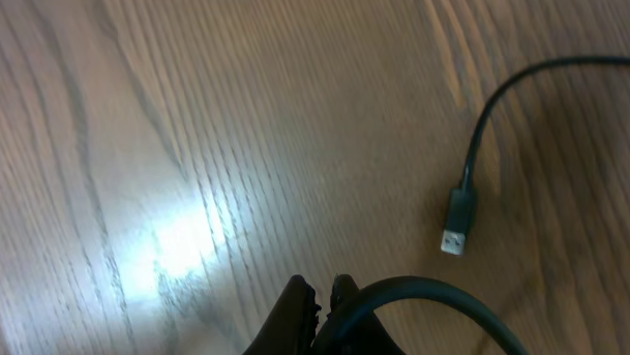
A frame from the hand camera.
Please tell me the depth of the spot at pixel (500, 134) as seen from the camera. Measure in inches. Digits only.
8.2

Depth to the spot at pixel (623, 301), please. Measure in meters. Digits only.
0.200

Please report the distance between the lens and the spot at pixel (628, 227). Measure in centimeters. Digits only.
20.1

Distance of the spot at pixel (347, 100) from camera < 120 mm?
No

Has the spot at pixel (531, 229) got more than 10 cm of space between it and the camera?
Yes

